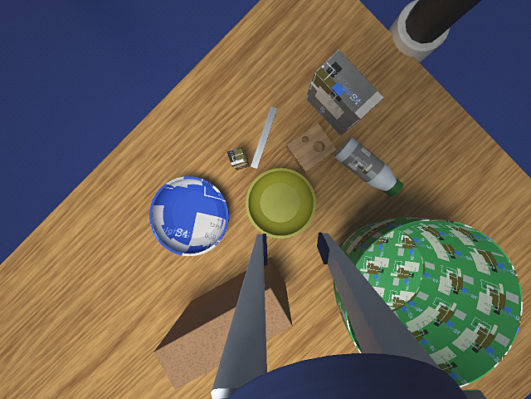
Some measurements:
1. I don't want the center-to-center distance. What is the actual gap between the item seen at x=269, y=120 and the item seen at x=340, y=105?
0.056 metres
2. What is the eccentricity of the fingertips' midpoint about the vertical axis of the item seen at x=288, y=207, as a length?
0.016 metres
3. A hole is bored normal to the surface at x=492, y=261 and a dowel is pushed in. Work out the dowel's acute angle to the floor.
2°
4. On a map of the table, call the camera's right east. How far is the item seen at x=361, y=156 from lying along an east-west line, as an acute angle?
39°
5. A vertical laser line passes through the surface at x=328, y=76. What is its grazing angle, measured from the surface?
89°
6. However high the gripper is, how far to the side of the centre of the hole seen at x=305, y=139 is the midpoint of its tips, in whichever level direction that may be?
0.136 metres
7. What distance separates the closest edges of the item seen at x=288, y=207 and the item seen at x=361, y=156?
0.065 metres
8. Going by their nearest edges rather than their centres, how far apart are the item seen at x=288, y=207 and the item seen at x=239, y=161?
0.027 metres
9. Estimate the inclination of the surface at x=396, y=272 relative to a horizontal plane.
0°
